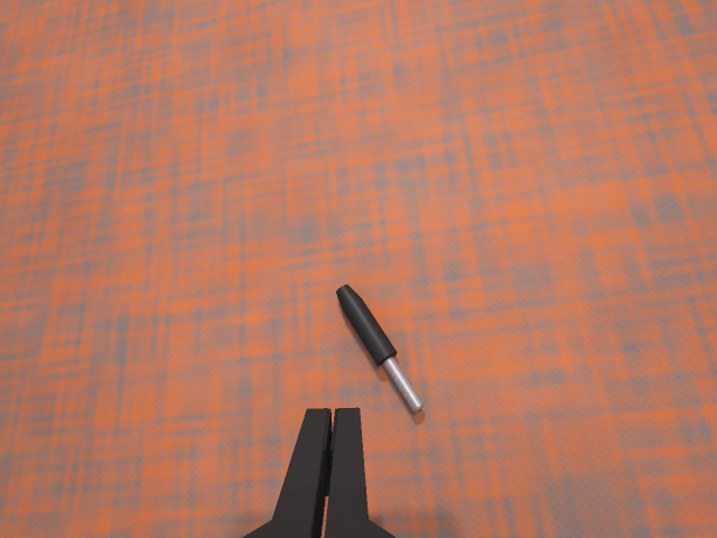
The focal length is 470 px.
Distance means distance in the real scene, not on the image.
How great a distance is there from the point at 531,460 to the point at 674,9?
16.9 cm

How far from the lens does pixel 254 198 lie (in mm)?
182

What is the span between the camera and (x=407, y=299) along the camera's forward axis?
0.517 ft

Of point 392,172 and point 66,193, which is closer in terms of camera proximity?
point 392,172

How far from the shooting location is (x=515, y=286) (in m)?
0.152

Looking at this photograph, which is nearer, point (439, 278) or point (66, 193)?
point (439, 278)

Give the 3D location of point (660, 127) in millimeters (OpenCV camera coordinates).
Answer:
(103, -48, 161)

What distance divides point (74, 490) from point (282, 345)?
0.084m

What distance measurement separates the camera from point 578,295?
14.8cm

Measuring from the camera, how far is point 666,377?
0.136 meters

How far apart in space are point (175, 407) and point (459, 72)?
0.530ft

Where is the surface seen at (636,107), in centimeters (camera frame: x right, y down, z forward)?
(9.7, -5.6, 16.5)

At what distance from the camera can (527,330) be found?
14.7 centimetres

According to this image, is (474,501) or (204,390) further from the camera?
(204,390)

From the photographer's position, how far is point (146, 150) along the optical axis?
0.201 meters

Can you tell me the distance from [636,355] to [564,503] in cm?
4.7

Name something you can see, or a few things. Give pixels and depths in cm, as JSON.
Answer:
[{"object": "plug", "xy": [376, 342], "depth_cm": 14.7}]

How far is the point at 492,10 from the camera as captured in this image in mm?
190
